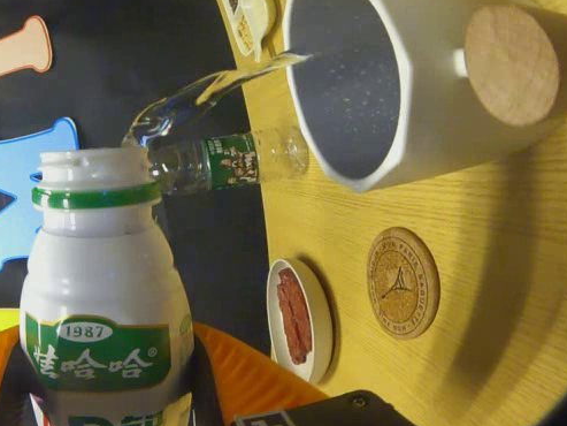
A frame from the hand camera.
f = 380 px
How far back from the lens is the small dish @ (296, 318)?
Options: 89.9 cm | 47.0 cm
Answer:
47.0 cm
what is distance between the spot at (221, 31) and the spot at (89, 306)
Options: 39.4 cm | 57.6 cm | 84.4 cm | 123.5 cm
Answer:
84.4 cm
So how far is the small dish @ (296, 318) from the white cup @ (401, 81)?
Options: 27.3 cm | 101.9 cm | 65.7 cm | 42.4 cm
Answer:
42.4 cm
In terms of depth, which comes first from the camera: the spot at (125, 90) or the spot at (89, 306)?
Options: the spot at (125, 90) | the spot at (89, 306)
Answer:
the spot at (89, 306)
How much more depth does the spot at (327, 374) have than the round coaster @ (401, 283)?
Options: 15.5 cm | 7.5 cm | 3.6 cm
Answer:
15.5 cm
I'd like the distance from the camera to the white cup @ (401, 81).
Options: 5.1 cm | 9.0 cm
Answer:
9.0 cm
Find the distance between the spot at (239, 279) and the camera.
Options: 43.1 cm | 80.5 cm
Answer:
80.5 cm
